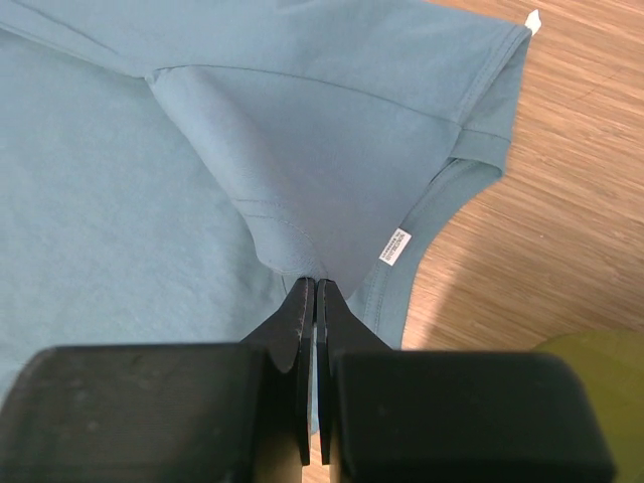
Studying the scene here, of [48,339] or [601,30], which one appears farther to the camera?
[48,339]

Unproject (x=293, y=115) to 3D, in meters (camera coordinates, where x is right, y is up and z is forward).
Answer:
(-0.021, 0.089, 0.277)

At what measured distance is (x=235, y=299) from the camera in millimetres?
295

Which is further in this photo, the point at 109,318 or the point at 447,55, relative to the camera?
the point at 109,318

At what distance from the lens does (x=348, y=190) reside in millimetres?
275

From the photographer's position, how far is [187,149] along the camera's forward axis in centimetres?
29.9

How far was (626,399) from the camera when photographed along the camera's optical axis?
16.0 cm

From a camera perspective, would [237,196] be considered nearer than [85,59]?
Yes

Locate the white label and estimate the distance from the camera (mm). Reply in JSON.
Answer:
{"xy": [394, 247], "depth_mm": 275}

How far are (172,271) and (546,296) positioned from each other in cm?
27.2

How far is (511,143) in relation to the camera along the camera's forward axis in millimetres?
271

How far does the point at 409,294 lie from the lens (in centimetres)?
27.9

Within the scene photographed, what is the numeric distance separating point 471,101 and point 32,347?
382mm

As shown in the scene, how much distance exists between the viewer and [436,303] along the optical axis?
0.278 meters

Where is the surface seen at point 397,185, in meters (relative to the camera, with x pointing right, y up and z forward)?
(0.051, 0.038, 0.271)

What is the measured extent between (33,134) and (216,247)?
180mm

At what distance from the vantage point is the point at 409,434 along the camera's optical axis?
0.031 m

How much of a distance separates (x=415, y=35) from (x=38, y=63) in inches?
11.63
